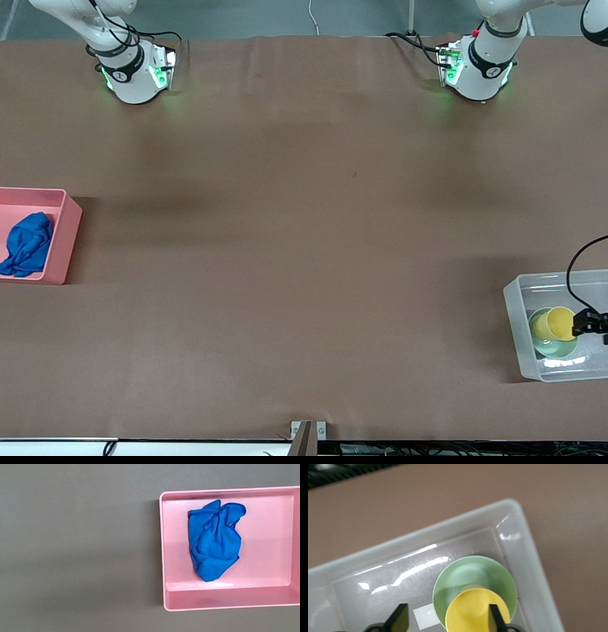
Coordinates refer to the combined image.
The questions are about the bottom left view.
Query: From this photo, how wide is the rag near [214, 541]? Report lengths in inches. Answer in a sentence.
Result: The span of the rag near [214, 541] from edge to edge is 4.5 inches.
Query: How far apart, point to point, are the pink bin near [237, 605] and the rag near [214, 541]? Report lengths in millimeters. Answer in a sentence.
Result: The actual distance between the pink bin near [237, 605] and the rag near [214, 541] is close to 146 millimeters.
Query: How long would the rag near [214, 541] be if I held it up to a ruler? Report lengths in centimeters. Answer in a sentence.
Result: Taking its longest dimension, the rag near [214, 541] measures about 18.7 centimeters.
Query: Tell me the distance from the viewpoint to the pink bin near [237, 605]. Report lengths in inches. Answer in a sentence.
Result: The pink bin near [237, 605] has a depth from the camera of 22.2 inches.
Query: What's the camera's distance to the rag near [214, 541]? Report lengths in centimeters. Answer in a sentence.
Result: From the viewpoint of this photo, the rag near [214, 541] is 60.2 centimeters away.
